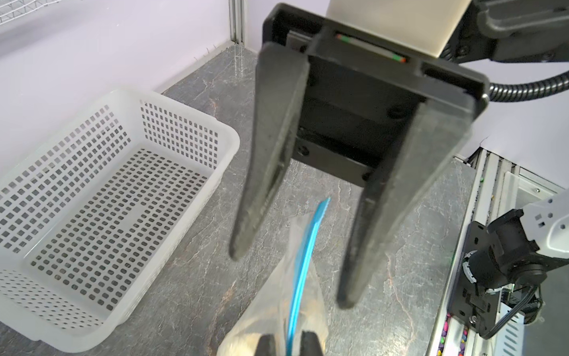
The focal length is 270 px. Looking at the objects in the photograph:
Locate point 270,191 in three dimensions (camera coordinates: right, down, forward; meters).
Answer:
(-0.006, 0.006, 0.116)

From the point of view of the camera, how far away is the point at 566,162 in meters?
0.59

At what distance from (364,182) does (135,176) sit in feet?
1.57

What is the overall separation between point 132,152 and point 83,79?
6.13 inches

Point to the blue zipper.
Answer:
[303, 260]

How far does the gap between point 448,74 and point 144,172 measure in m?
0.52

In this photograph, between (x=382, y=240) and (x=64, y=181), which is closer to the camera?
(x=382, y=240)

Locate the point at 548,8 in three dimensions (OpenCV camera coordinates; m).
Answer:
(0.133, -0.079, 0.142)

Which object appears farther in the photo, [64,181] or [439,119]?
[64,181]

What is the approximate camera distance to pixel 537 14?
144mm

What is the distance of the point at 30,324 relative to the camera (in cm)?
27.3

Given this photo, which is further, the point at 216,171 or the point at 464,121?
the point at 216,171

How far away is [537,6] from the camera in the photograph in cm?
14.2

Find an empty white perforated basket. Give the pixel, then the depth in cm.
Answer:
(81, 211), 45.5 cm

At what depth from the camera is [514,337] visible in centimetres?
42.1

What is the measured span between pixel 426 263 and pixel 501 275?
0.11 meters

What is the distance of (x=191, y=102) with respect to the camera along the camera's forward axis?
644mm

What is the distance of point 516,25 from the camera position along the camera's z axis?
0.483 feet

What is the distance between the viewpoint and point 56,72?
0.49 m
